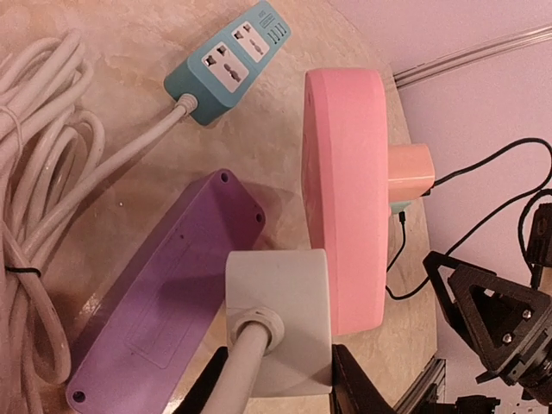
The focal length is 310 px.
**Tell me if point [128, 75] is nearer to the camera than 0.3 m.**
Yes.

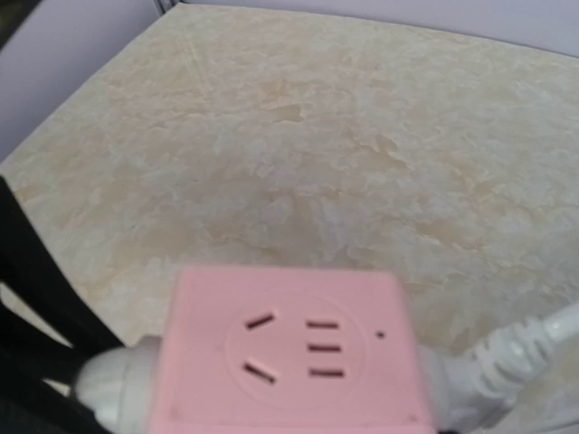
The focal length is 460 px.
**Tell me if point [529, 231] is nearer to the camera than 0.6 m.**
Yes.

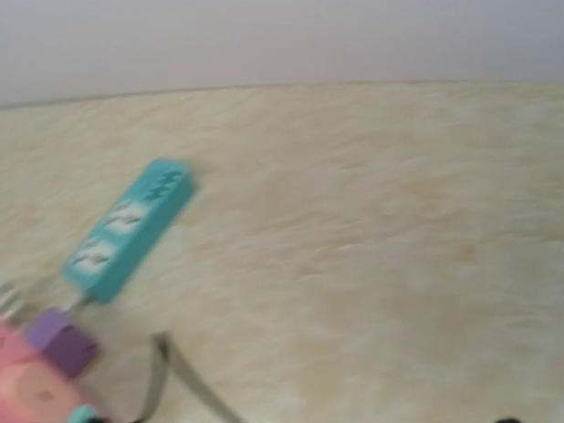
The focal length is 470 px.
**Tell me if point [42, 362] is nearer to the camera than 0.6 m.**
Yes.

